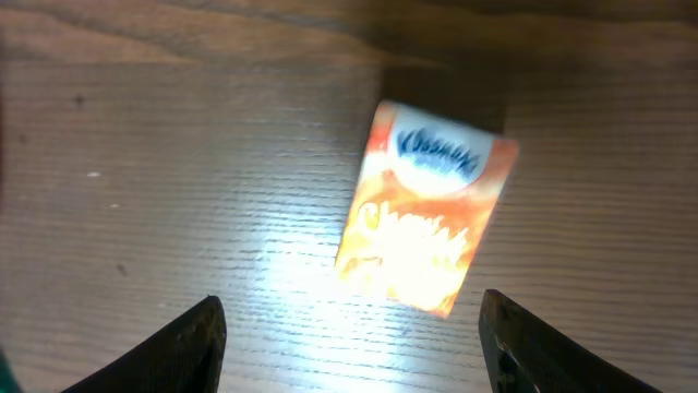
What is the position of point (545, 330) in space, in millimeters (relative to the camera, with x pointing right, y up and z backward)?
(40, -27, -70)

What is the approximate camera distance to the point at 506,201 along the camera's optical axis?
0.515 ft

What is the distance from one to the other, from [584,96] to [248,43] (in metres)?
0.14

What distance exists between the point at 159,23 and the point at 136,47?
0.050 feet

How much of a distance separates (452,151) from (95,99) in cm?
16.1

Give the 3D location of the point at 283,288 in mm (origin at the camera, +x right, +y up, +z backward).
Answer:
(-32, -48, -180)

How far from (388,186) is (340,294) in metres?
0.08

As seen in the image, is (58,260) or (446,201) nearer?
(446,201)

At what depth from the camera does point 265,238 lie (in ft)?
0.57

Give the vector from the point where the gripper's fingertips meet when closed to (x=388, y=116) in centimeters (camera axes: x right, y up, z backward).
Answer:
(1.5, 6.3, -3.1)

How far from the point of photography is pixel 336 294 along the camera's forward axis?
0.18m

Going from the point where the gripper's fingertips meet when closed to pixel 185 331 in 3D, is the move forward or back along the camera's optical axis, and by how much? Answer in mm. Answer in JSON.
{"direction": "back", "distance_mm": 19}

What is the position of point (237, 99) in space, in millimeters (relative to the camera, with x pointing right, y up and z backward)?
(-48, 42, -157)

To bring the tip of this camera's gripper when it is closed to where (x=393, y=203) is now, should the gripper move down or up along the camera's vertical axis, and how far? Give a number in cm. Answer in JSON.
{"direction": "up", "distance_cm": 3.2}

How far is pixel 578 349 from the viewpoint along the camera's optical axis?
0.06 meters

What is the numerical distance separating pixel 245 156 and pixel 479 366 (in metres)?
0.16

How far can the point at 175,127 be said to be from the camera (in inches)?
6.41

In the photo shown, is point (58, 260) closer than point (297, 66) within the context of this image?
No

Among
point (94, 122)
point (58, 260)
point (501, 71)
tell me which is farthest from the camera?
point (58, 260)

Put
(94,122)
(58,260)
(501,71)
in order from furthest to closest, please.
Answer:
(58,260)
(94,122)
(501,71)

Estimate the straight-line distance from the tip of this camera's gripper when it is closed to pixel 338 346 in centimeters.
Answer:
10.2

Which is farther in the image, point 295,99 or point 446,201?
point 295,99

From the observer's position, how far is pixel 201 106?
0.522 feet

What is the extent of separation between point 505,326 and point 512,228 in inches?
3.55

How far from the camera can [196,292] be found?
0.610 feet

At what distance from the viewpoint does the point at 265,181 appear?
0.17 m

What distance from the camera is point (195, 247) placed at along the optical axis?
17.9 cm
